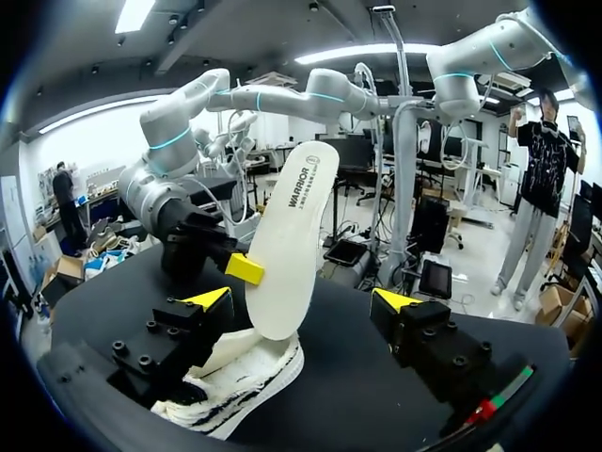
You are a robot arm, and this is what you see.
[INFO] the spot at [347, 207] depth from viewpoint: 291.2 centimetres
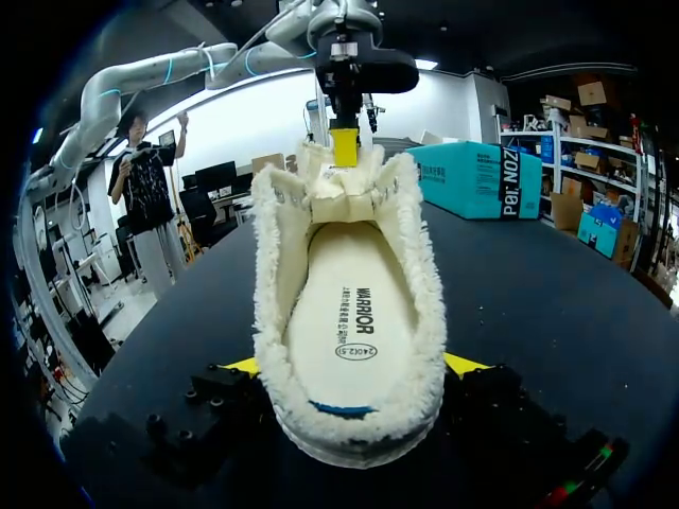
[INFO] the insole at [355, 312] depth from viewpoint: 10.6 centimetres
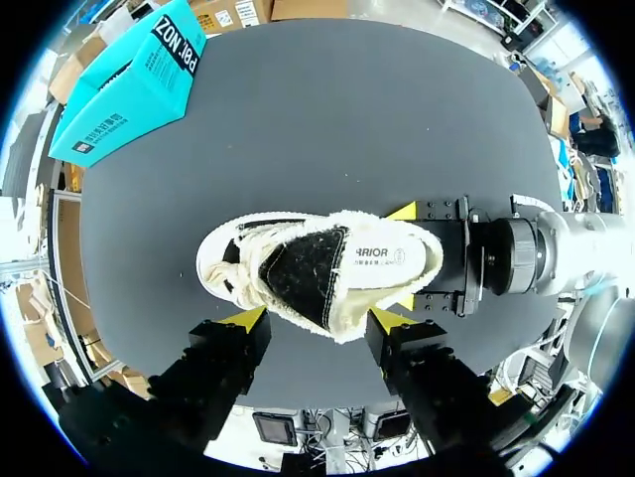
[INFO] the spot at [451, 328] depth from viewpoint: 24.0 centimetres
